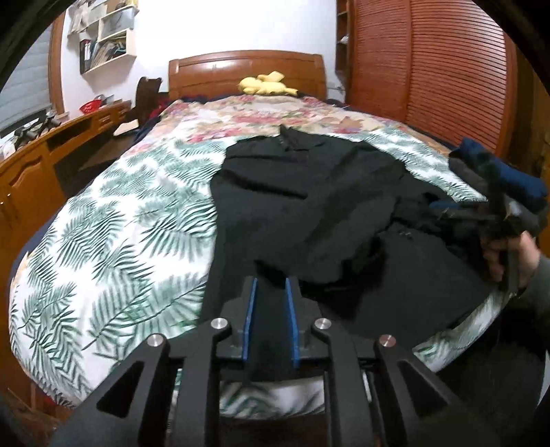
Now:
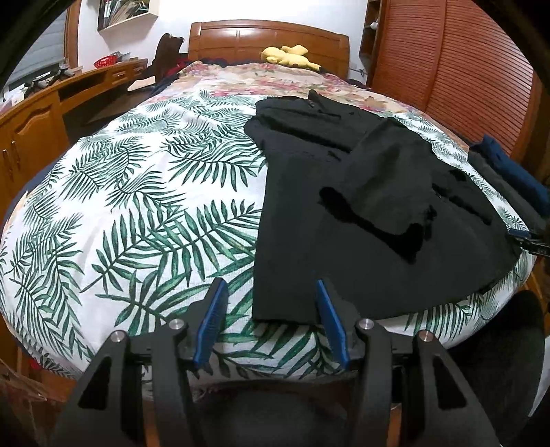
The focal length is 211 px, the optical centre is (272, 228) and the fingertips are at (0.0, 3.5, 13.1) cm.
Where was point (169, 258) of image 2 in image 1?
[140, 328]
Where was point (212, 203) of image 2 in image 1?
[171, 278]
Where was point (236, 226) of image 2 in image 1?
[187, 300]
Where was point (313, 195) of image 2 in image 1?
[253, 265]
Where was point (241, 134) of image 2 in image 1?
[203, 197]
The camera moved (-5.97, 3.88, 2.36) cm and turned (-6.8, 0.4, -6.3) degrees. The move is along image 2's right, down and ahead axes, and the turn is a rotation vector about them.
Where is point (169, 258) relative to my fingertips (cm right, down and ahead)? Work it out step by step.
Match in image 1: (140, 328)
Lens distortion: too large to triangulate
Depth by eye ~ 13.7 cm
Right of the camera ~ -7.4 cm
Down from the camera ~ 2.1 cm
Offset = (right, down, depth) - fingertips = (-7.4, 2.1, 13.7) - (0.0, 3.5, 13.1) = (-7.4, -1.4, 0.6) cm
Between the fingers? no
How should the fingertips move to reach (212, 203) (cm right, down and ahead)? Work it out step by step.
Match in image 1: (171, 278)
Lens distortion: too large to triangulate
Depth by eye ~ 18.3 cm
Right of the camera ~ -5.4 cm
Down from the camera ~ -2.3 cm
Offset = (right, down, depth) - fingertips = (-5.4, -2.3, 18.3) - (0.0, 3.5, 13.1) = (-5.4, -5.8, 5.2) cm
Between the fingers? no
